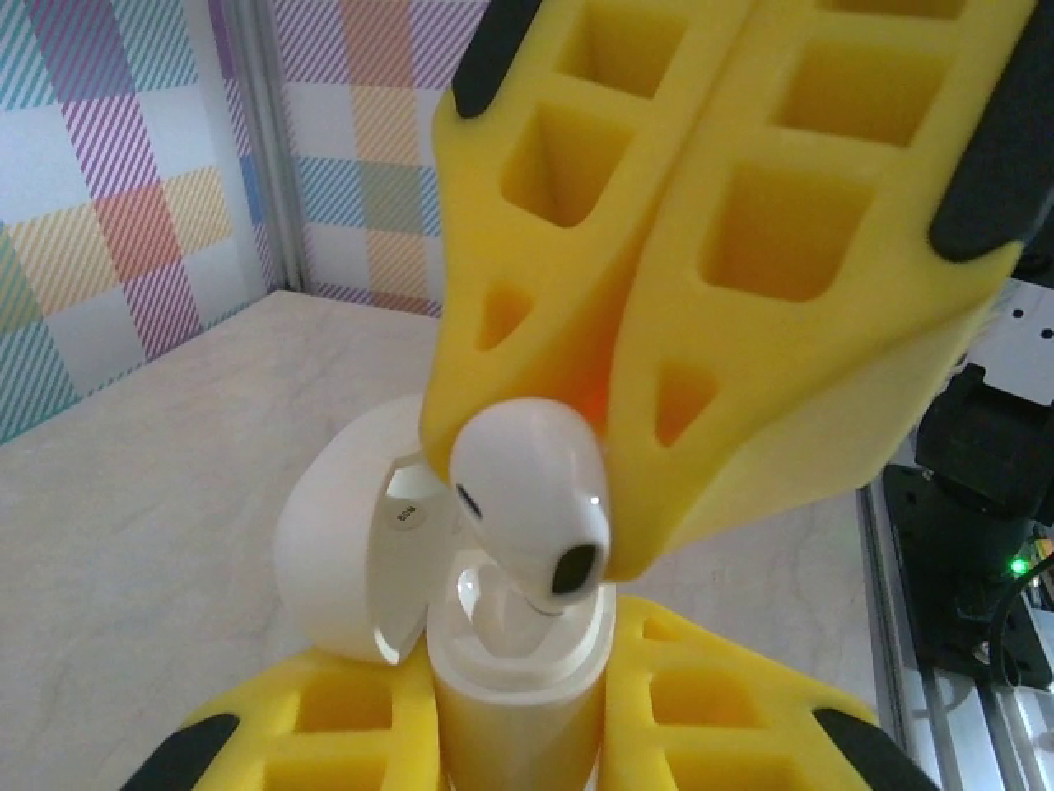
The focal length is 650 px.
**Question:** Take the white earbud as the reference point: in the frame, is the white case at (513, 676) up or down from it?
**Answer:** down

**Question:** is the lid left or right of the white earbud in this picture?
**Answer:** left

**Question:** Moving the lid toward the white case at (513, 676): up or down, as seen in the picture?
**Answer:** down

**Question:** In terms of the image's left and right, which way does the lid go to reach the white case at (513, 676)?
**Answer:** right

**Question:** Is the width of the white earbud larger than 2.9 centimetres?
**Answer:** no

